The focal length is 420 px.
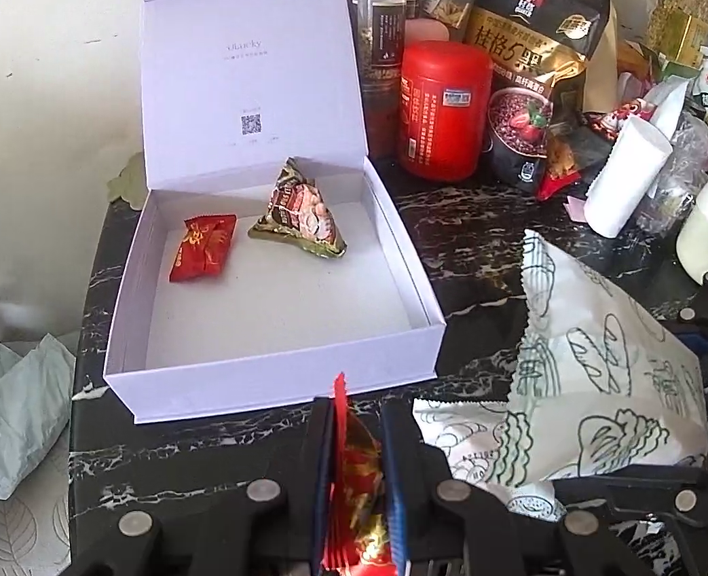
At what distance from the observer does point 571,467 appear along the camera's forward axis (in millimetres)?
92

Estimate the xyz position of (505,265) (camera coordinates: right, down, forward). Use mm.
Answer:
(144, -22, 379)

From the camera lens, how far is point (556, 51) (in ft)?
1.177

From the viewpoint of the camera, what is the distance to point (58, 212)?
559 millimetres

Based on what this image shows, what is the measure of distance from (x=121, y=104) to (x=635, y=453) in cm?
65.2

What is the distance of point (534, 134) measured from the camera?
419 mm

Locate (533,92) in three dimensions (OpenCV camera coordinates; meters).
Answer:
(0.204, -0.224, 0.408)

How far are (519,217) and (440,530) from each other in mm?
419

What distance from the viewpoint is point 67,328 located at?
726mm

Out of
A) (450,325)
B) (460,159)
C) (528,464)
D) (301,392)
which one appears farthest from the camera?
(460,159)

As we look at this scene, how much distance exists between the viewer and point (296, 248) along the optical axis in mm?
390

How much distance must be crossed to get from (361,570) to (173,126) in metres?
0.404

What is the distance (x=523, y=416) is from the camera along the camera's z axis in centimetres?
10.3

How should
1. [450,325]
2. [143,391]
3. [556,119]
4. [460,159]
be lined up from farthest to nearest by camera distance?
1. [556,119]
2. [460,159]
3. [450,325]
4. [143,391]

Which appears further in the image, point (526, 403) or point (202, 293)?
point (202, 293)

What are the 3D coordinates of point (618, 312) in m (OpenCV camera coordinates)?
(0.085, 0.007, 0.114)

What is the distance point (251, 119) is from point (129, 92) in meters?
0.263

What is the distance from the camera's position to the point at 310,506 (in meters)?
0.075

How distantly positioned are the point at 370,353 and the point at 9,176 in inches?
25.42

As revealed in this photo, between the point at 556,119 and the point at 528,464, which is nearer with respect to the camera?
the point at 528,464

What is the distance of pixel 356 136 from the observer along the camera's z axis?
400 mm

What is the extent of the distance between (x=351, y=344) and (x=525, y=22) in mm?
420

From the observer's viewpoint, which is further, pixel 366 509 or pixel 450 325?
pixel 450 325
